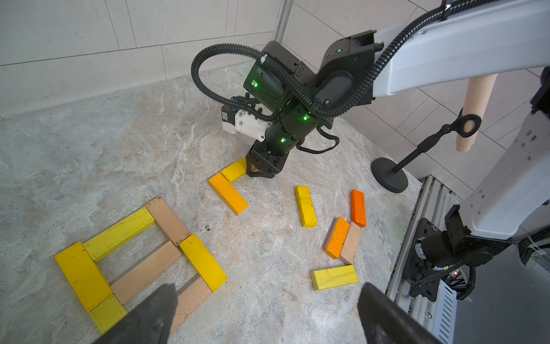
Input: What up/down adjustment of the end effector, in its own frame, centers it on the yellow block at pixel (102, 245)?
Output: 11.7 centimeters down
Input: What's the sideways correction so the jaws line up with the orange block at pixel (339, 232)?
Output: 15.2 centimeters to the right
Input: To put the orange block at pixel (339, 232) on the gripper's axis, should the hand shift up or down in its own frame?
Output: down
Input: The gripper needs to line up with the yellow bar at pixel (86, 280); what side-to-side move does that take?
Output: 23.8 centimeters to the left
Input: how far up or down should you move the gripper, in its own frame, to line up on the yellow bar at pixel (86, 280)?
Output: 13.7 centimeters down
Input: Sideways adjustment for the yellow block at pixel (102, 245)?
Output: 24.0 centimeters to the left
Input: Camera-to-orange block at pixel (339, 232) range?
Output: 40.6 centimeters
